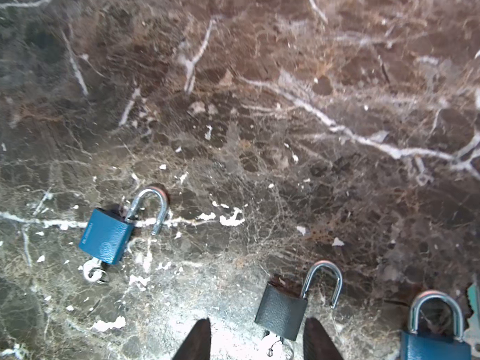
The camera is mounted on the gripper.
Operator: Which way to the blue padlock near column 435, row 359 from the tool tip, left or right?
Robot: right
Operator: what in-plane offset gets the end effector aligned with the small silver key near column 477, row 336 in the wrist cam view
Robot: right 14.8 centimetres, down 5.6 centimetres
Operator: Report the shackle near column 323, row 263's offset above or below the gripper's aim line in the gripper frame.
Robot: down 2.9 centimetres
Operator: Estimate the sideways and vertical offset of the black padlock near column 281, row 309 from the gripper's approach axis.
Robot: right 2.1 centimetres, down 5.3 centimetres
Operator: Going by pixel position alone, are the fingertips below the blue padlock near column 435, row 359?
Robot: no
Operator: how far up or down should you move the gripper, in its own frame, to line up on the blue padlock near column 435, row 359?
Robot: down 6.1 centimetres
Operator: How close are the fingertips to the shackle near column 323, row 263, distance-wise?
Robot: 9.2 centimetres
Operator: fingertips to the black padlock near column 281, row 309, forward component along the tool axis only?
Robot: 5.3 centimetres
